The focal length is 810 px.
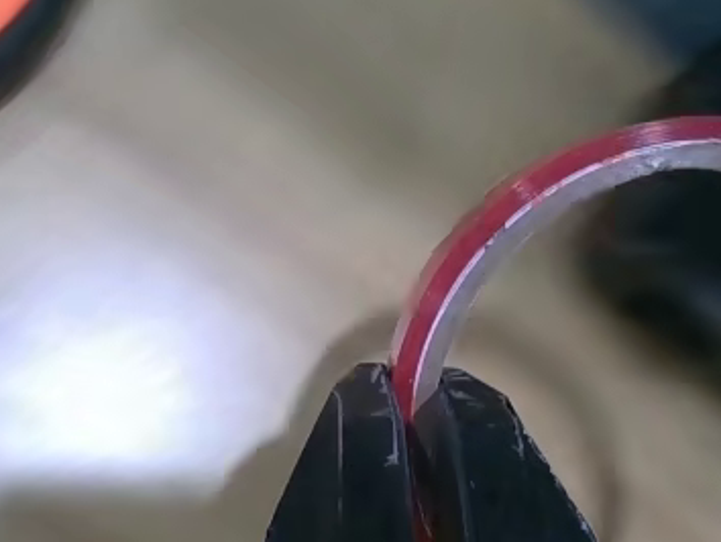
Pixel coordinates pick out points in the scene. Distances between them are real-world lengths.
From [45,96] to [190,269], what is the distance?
51 mm

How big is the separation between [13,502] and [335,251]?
0.090m

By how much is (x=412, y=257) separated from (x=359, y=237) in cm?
1.4

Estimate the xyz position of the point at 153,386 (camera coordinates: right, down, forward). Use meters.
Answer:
(-0.045, 0.025, 0.173)

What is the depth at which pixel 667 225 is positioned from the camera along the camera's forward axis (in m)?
0.190

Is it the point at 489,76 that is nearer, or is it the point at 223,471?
the point at 223,471

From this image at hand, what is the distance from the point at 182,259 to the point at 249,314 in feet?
0.064

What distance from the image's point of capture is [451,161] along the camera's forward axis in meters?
0.213

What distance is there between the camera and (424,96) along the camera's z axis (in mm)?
217

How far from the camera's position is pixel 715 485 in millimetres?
213

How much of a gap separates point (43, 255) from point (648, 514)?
16.0cm

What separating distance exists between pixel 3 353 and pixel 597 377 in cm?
14.3

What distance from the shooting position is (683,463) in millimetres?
211

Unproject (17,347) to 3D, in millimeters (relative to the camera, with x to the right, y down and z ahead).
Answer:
(-72, 16, 167)

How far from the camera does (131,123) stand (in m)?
0.189

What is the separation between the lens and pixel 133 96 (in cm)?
19.1

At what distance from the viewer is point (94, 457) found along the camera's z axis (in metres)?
0.165

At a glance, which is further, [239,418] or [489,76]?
[489,76]

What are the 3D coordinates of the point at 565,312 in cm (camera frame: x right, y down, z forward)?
(5.3, 1.1, 21.2)

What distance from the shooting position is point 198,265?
0.604 ft

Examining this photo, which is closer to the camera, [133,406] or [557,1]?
[133,406]
